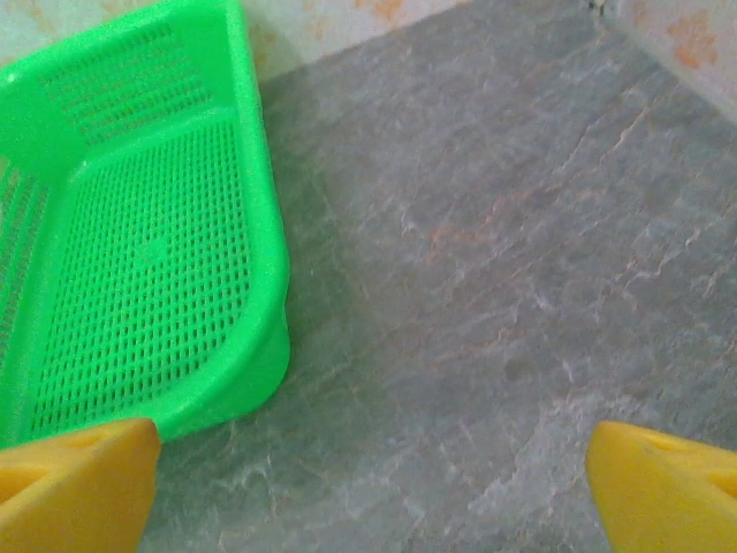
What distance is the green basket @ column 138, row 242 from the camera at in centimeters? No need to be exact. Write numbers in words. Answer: thirty-six centimetres
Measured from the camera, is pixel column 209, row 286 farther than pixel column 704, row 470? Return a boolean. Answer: true
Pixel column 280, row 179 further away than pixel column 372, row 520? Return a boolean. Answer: true
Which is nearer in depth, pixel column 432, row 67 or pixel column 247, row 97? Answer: pixel column 247, row 97
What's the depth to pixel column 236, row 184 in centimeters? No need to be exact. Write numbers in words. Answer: thirty-seven centimetres
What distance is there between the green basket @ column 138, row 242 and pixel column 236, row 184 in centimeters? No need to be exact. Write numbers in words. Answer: nine centimetres
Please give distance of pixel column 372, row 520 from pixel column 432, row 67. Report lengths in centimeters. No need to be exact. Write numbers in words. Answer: thirty-six centimetres
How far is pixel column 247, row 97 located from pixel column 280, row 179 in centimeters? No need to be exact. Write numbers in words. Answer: eleven centimetres
